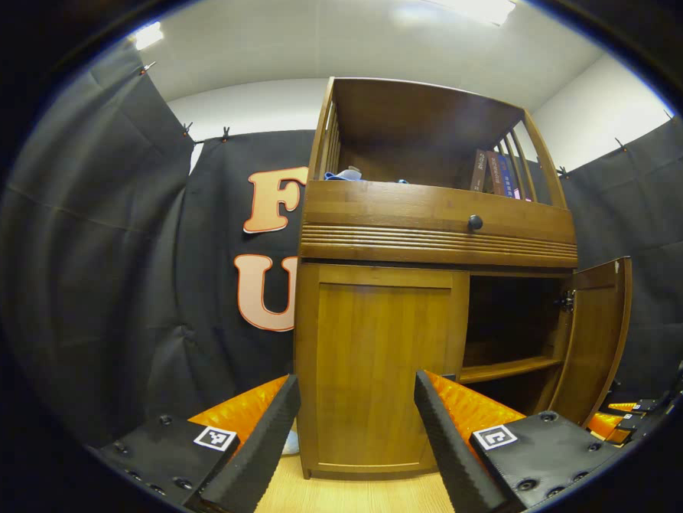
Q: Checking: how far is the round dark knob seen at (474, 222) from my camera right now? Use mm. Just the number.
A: 343
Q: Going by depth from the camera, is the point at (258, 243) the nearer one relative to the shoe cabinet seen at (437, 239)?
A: no
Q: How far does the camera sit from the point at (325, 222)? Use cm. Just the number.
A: 37.2
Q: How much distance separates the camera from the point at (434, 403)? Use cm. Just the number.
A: 9.7
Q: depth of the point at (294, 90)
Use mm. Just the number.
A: 1229
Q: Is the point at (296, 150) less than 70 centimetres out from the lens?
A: no
